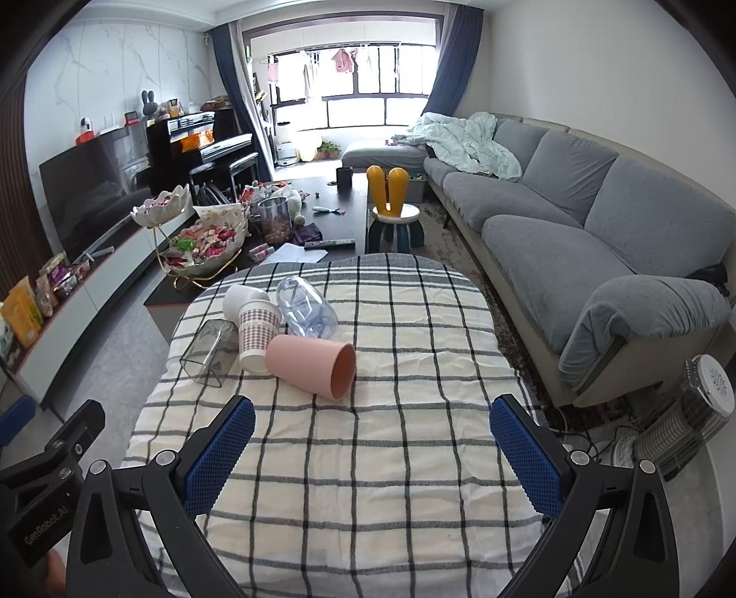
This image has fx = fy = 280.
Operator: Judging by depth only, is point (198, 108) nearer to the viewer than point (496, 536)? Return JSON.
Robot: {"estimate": false}
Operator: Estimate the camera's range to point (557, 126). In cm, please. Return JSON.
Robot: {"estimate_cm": 141.1}
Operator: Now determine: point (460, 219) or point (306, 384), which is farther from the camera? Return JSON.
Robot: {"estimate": "point (460, 219)"}
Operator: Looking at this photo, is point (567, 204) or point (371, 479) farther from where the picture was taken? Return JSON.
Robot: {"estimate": "point (567, 204)"}
